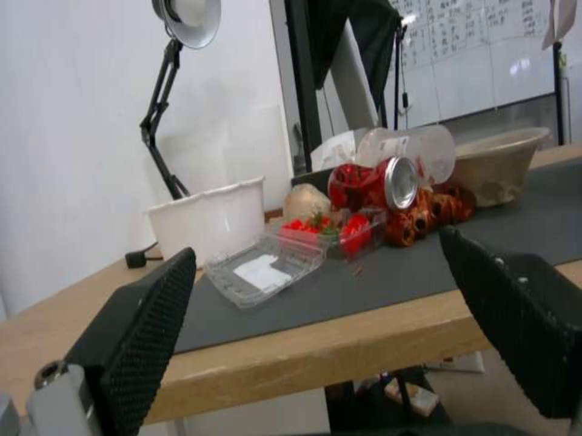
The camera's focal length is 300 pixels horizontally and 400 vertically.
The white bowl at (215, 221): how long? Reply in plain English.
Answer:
Roughly 186 mm at its longest.
